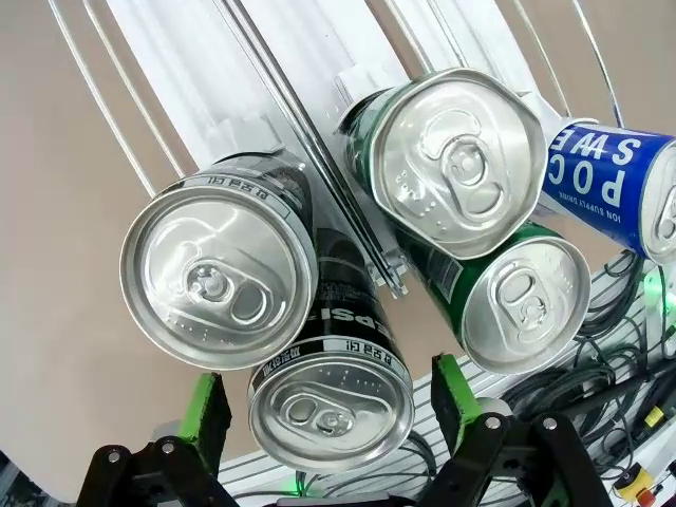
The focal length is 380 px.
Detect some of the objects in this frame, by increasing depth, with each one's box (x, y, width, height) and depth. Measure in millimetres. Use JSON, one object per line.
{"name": "green soda can", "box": [338, 69, 209, 190], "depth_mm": 94}
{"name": "green soda can", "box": [397, 223, 195, 152], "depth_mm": 111}
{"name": "black soda can", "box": [249, 228, 165, 245], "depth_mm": 114}
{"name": "blue drink can", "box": [543, 123, 133, 141], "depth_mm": 114}

